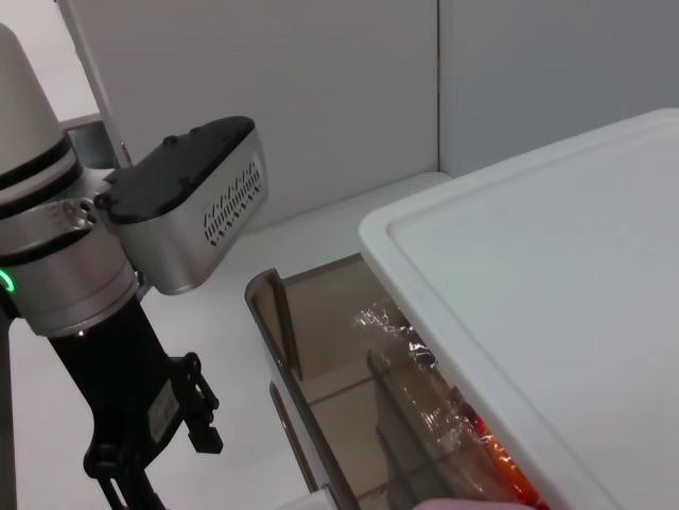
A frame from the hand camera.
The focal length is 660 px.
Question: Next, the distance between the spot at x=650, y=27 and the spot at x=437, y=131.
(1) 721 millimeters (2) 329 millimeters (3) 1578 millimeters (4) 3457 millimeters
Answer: 2

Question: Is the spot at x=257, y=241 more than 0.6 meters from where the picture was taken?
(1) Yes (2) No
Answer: 1

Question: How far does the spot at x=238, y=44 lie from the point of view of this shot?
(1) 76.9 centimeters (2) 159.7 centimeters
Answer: 1

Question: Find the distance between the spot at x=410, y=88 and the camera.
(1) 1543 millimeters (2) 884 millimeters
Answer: 2

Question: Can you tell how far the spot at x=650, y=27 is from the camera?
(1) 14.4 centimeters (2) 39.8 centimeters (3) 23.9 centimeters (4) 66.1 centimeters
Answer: 4

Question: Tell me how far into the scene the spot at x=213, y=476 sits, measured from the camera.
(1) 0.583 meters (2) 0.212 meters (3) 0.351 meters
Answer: 1

